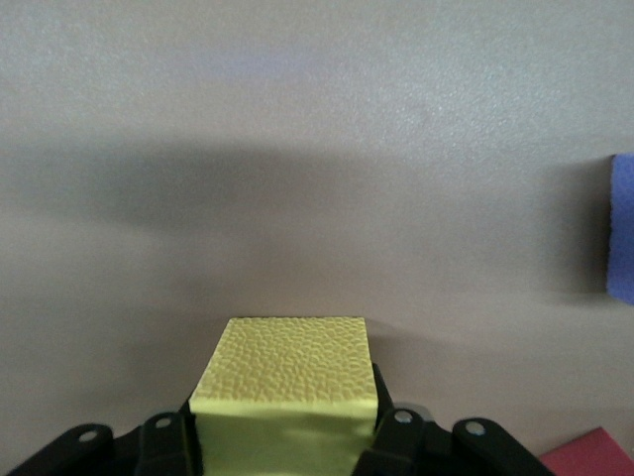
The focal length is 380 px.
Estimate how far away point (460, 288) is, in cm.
16.3
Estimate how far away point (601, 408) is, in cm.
17.5
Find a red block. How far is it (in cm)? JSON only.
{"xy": [592, 455], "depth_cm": 17.0}
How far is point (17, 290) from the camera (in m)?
0.170
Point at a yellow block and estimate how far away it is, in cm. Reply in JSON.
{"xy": [282, 402], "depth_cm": 11.1}
